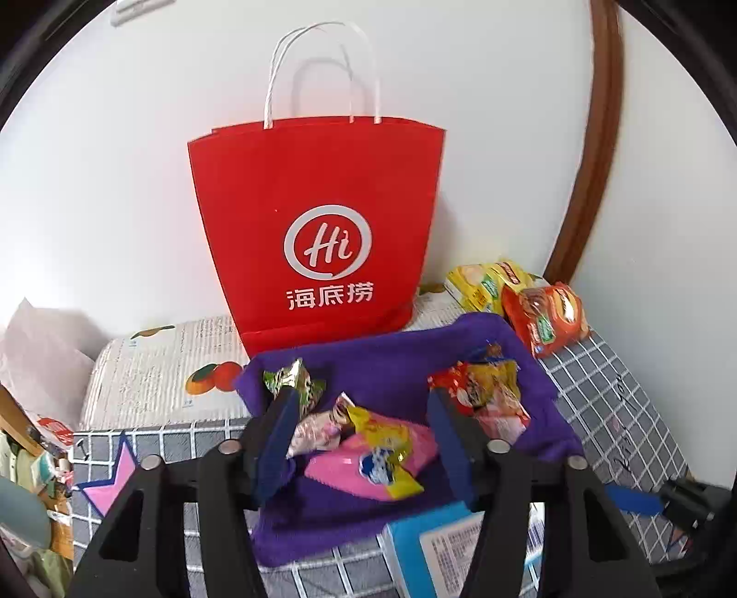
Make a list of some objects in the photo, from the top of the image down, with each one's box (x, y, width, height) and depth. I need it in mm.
- red paper bag: [188, 22, 257, 334], 246 mm
- yellow chip bag: [445, 261, 88, 55], 412 mm
- red snack package: [502, 282, 88, 76], 357 mm
- purple cloth: [235, 313, 348, 253], 333 mm
- green snack package: [263, 358, 63, 62], 268 mm
- red snack package: [427, 362, 47, 53], 293 mm
- pink yellow snack bag: [304, 406, 133, 95], 201 mm

